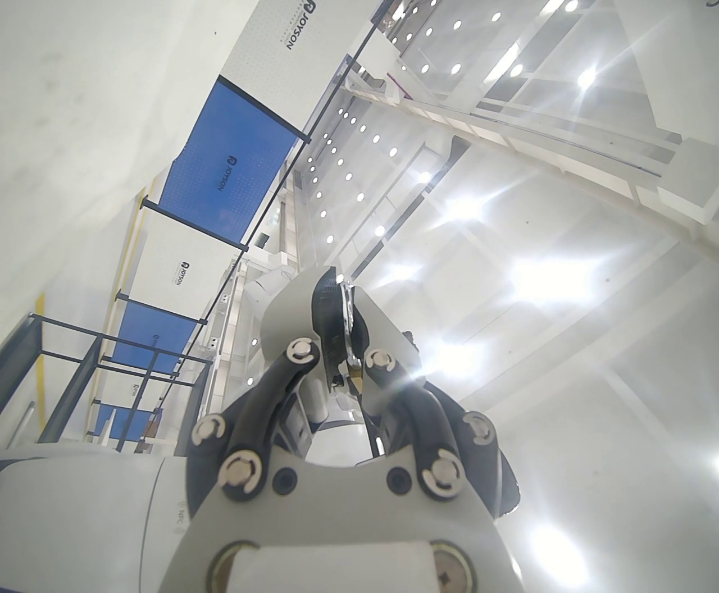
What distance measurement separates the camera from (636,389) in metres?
3.084

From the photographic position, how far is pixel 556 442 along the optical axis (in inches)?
139.86

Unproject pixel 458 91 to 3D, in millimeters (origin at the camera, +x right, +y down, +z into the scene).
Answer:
(2739, -5120, 6468)

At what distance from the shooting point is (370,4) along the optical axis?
1.966 m

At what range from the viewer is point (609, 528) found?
110.02 inches

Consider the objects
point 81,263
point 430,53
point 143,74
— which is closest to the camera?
point 143,74

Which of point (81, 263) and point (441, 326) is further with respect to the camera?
point (441, 326)

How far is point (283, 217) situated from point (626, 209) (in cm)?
888.2

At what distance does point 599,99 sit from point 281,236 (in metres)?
8.382

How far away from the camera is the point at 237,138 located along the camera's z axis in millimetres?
2547

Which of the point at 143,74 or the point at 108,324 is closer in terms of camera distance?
the point at 143,74

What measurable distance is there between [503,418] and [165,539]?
16.515 ft

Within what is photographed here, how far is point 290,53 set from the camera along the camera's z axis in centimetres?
213.2

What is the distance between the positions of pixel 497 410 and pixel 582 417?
1.162m

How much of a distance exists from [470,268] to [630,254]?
8.084ft

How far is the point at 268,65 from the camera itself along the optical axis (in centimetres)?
217.7

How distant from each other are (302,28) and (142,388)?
118.99 inches

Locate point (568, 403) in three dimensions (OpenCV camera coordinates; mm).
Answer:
(3088, 1505, 3614)

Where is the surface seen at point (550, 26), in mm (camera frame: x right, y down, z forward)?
(4275, -5732, 5019)

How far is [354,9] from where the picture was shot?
6.480 ft

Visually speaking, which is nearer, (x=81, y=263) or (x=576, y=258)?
(x=81, y=263)

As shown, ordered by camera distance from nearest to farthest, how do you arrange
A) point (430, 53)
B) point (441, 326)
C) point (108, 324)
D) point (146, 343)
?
point (108, 324) → point (146, 343) → point (441, 326) → point (430, 53)

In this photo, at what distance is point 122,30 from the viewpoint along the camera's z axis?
0.129 metres
